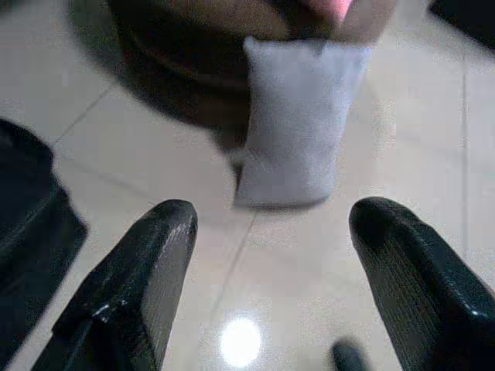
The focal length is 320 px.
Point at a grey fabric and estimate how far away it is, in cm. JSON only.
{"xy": [305, 81], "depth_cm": 63.2}
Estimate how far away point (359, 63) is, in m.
0.677
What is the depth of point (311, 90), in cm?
64.2
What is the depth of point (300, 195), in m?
0.810
